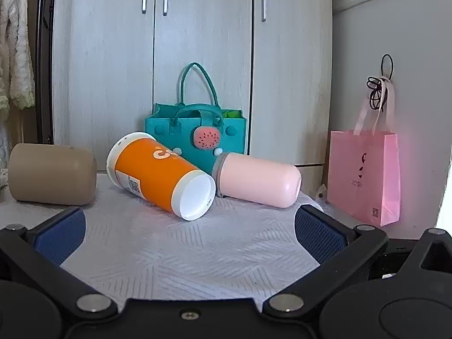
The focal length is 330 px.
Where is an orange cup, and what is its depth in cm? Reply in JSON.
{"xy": [158, 169], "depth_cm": 38.4}
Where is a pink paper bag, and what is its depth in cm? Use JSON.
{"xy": [365, 176], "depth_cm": 88.7}
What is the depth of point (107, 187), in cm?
46.0
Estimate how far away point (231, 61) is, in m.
1.14
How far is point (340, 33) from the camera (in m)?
1.18
